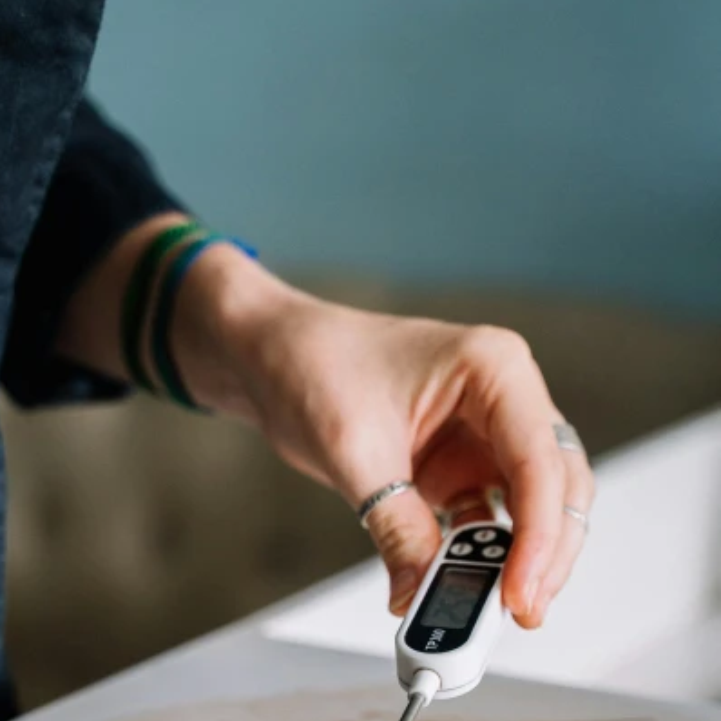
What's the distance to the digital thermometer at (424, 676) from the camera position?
Approx. 81.8 centimetres
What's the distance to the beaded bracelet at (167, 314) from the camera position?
Approx. 99.9 centimetres
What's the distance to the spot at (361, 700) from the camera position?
Approx. 92.6 centimetres
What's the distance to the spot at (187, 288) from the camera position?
Approx. 98.7 centimetres
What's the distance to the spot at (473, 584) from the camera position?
Approx. 85.7 centimetres
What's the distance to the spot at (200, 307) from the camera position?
Approx. 98.2 centimetres
